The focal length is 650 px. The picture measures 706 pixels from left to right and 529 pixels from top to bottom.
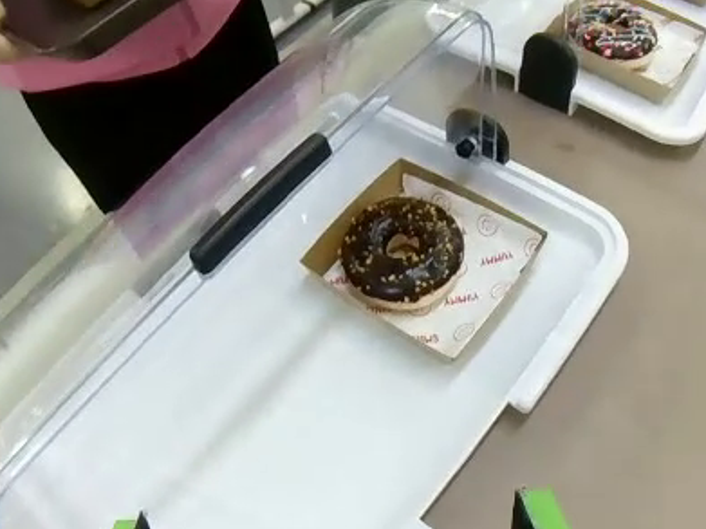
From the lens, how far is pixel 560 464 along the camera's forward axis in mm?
415

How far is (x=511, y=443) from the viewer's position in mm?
427

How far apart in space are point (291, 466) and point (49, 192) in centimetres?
182.1

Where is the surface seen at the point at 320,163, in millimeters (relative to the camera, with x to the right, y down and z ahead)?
(-16, -52, 330)

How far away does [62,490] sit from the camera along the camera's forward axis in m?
0.441

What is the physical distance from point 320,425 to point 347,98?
8.86 inches

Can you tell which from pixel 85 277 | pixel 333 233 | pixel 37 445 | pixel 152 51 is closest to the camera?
pixel 37 445

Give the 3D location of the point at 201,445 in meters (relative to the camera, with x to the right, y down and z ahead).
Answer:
(-0.109, 0.130, 0.450)

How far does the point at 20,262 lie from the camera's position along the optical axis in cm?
178.9

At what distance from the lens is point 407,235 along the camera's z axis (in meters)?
0.495

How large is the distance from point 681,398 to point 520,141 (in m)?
0.267

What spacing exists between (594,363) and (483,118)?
0.667 ft

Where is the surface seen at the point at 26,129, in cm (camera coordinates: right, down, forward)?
(-118.6, -51.8, 216.2)

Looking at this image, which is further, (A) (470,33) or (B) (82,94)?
(B) (82,94)

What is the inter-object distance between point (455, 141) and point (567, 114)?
0.476 ft

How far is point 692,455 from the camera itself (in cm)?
40.4

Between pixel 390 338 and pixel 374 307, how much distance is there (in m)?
0.026

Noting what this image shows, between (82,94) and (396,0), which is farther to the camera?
(82,94)

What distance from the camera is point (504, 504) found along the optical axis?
0.404 metres

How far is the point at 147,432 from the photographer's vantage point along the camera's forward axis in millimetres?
460

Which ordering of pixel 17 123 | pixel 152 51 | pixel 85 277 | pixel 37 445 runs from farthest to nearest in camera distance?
pixel 17 123, pixel 152 51, pixel 85 277, pixel 37 445

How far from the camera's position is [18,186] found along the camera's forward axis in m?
1.986

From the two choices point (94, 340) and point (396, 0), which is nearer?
point (94, 340)
